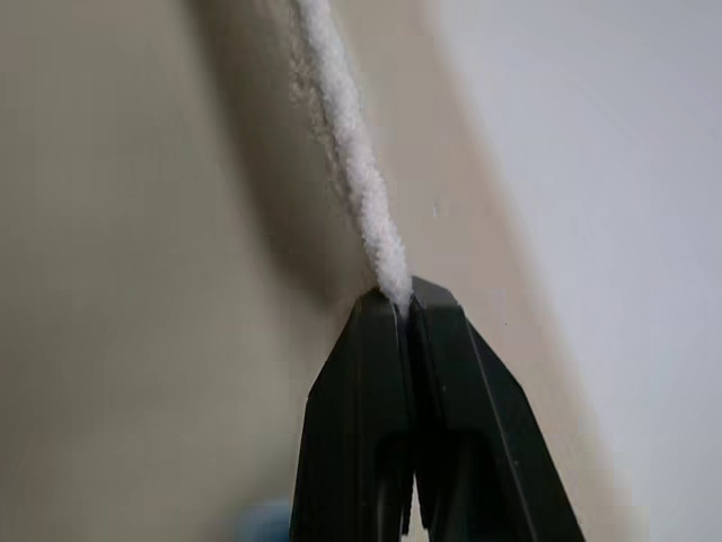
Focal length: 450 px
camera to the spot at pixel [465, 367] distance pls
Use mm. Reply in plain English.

The spot at pixel [465, 367] lies at roughly 65 mm from the camera.

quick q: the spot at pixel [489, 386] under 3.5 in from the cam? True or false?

True

